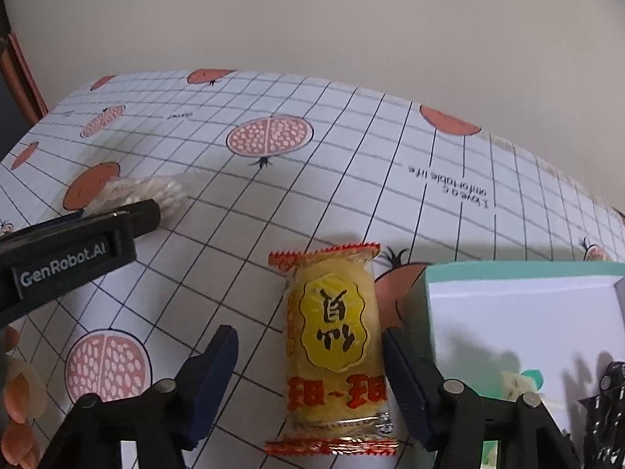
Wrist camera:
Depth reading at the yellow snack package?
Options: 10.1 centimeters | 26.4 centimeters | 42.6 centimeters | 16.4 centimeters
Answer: 10.1 centimeters
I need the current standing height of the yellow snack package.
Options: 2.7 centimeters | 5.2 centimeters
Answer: 2.7 centimeters
